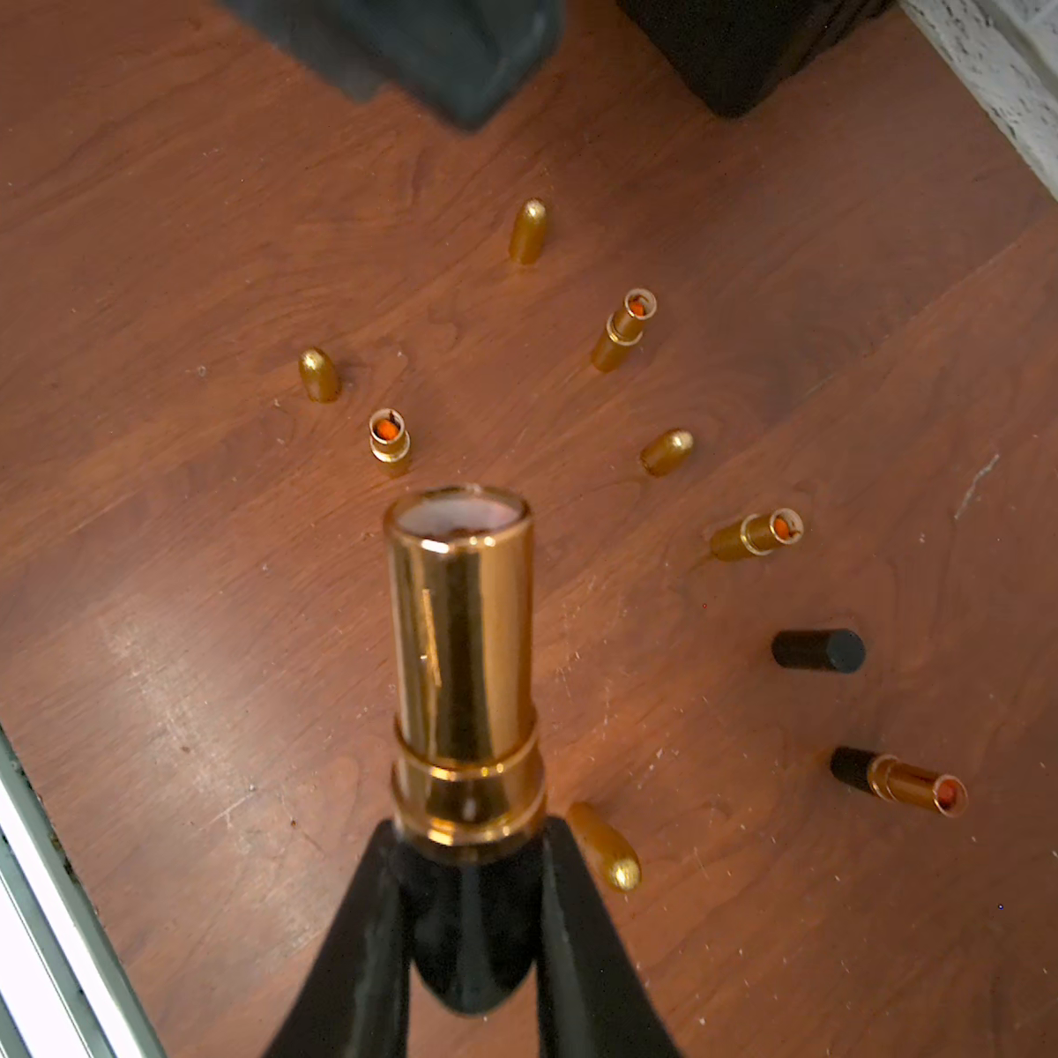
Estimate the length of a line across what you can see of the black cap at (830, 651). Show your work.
Real size ≈ 4.6 cm
Endpoints: (771, 651), (865, 651)
Apparent size = 865 − 771 = 94 px
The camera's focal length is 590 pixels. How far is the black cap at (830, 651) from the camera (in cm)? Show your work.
Distance from the camera = focal length × real size ÷ apparent size = 590 × 4.6 ÷ 94 = 28.9 cm
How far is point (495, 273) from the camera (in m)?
0.358
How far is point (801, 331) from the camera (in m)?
0.369
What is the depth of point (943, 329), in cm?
37.8
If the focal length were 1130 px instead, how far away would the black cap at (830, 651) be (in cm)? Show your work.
Distance from the camera = focal length × real size ÷ apparent size = 1130 × 4.6 ÷ 94 = 55.3 cm
